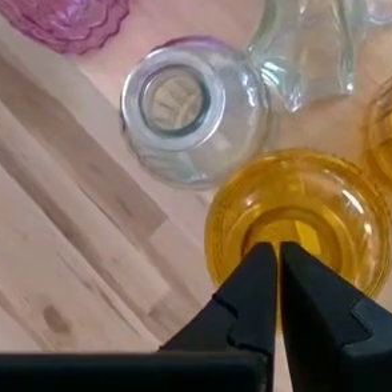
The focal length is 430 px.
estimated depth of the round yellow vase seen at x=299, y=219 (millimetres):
120
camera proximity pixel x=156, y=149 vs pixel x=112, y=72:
pixel x=156, y=149
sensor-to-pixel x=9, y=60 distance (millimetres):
440
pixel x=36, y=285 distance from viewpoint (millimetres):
436
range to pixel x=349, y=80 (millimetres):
217
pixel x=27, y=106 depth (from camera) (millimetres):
436
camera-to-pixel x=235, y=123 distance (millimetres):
154
